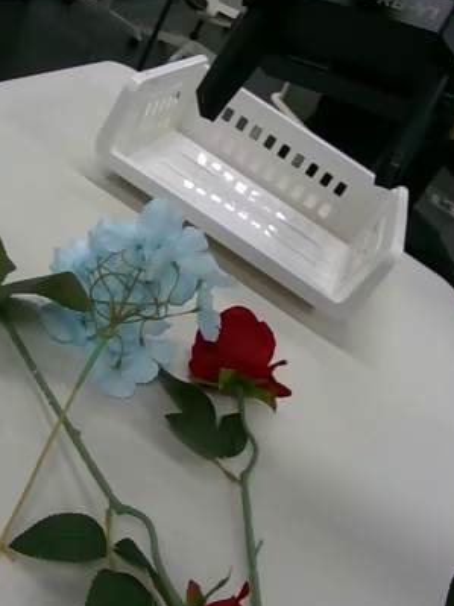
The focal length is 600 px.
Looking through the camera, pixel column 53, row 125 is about seventy-five centimetres away.
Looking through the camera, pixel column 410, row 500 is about fifty-six centimetres away.
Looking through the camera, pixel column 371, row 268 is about sixty-nine centimetres away.
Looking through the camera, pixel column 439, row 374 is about seventy-eight centimetres away.
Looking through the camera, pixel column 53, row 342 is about forty-eight centimetres away.
